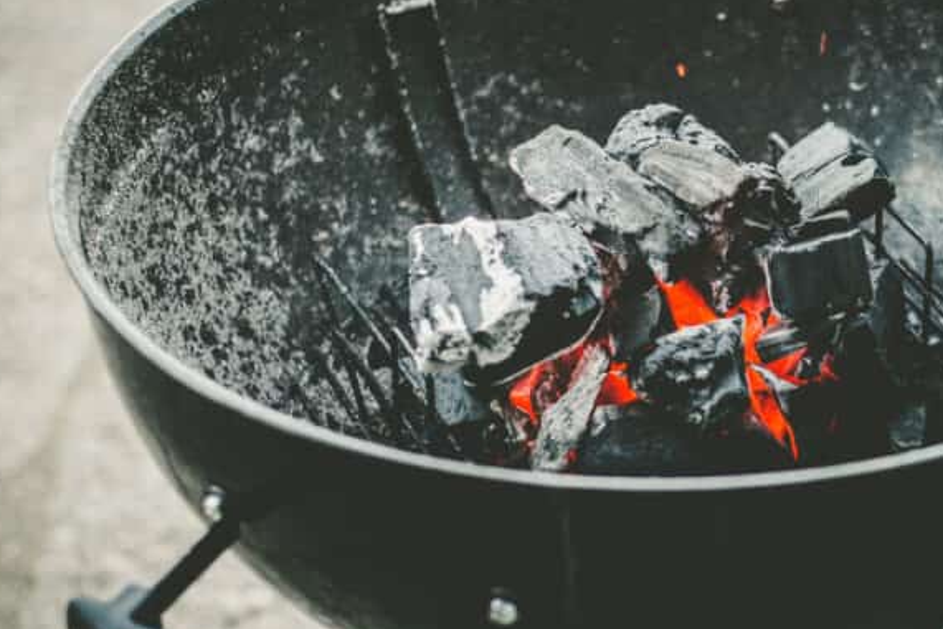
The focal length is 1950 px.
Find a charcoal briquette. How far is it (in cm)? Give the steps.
Location: (499, 293)
Edge pixels: (408, 312), (600, 269)
Apparent size = √((600 − 408)² + (312 − 269)²) = 197 px
True size ≈ 10.8 cm
Depth = focal length × true size ÷ apparent size = 1950 × 10.8 ÷ 197 = 106.9 cm
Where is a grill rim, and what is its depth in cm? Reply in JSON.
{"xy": [412, 456], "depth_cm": 83.5}
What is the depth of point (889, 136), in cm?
131.9
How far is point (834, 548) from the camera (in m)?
0.848
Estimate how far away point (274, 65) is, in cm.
119.9
